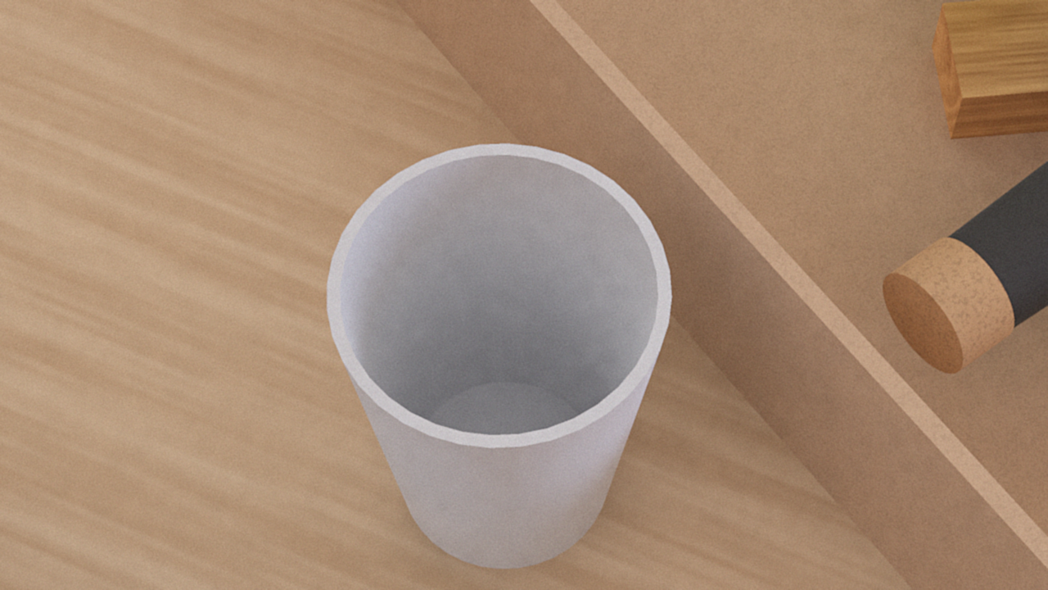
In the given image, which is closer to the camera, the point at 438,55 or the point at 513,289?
the point at 513,289

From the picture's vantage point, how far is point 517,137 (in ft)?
2.224

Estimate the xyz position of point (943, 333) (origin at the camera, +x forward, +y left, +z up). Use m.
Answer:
(0.597, -0.104, -0.009)

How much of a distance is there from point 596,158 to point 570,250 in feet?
0.190

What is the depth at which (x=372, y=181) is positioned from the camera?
67.3 centimetres

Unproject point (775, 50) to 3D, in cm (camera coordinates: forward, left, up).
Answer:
(68.9, -7.2, 7.0)

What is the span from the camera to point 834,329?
56.6 centimetres

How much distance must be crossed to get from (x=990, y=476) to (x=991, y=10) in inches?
6.82

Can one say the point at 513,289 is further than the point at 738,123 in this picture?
No

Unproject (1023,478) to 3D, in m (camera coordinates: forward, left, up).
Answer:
(0.626, -0.130, -0.048)

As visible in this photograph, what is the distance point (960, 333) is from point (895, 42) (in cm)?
12.8

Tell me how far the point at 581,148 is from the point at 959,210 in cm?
10.9

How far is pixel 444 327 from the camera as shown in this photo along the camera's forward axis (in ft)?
2.002

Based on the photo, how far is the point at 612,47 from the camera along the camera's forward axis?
0.690 metres

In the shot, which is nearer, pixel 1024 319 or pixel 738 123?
pixel 1024 319

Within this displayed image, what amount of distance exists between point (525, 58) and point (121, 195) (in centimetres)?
12.3

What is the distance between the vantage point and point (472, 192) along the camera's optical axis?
57.0 centimetres

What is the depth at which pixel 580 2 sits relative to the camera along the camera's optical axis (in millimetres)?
698

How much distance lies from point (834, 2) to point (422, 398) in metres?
0.177

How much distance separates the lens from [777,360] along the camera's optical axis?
0.605m

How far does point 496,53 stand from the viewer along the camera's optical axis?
654mm
